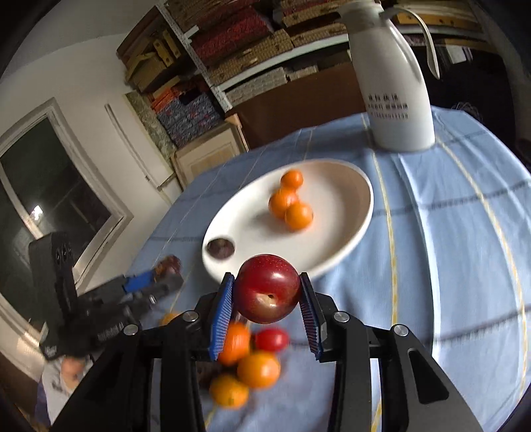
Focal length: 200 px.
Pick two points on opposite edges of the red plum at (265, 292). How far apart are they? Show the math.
True span ≈ 4.1 cm
Opposite edges: (261, 324), (272, 254)
Apparent span = √((272 - 261)² + (324 - 254)²) = 71 px
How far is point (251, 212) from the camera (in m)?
0.367
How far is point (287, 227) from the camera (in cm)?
29.8
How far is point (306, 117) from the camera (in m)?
1.038
